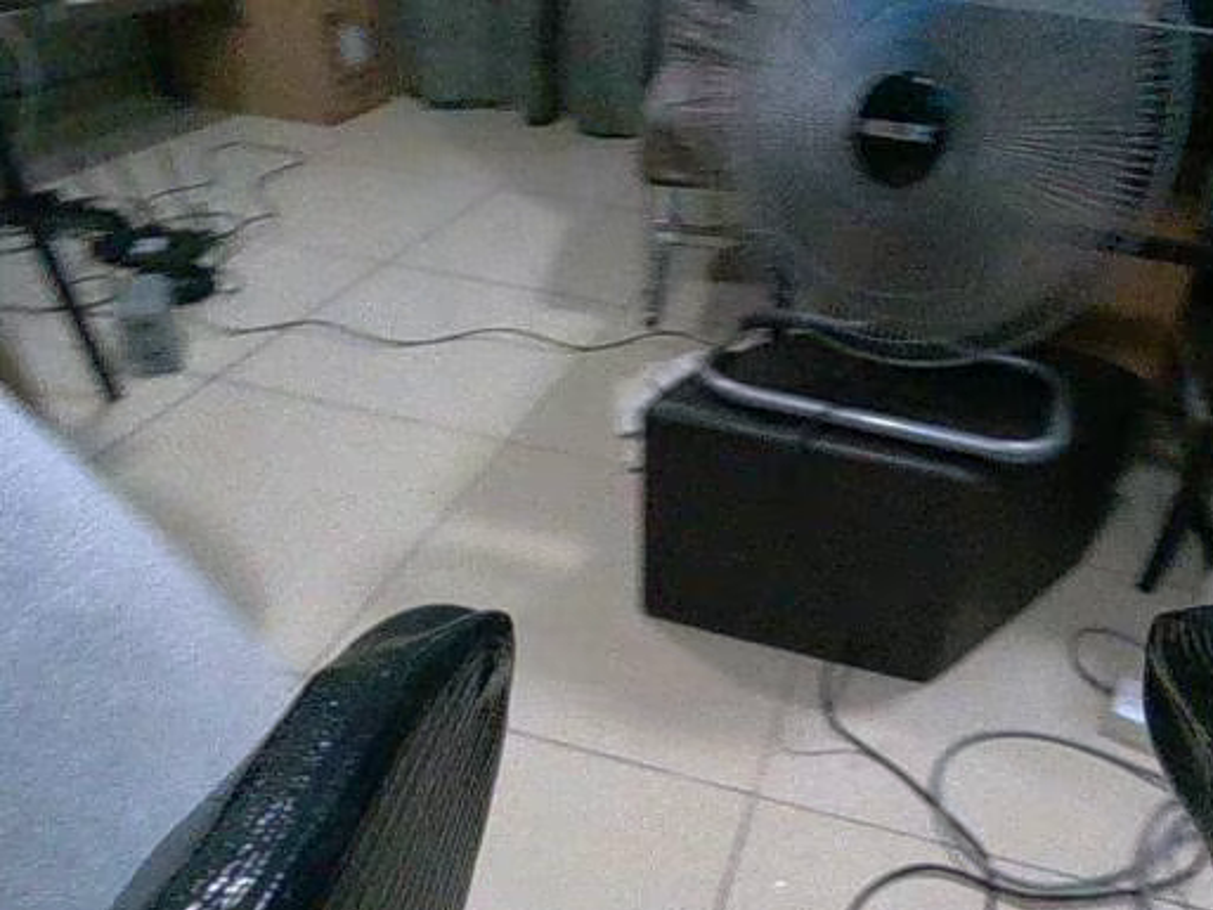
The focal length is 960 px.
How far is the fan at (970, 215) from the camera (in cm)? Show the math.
True size ~ 37.3 cm
Endpoints: (738, 187), (1127, 235)
Apparent size = sqrt((1127 - 738)**2 + (235 - 187)**2) = 392 px
Distance = focal length * true size / apparent size = 960 * 37.3 / 392 = 91.3 cm
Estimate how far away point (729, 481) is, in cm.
103.2
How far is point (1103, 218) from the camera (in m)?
0.844
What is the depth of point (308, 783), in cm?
6.4
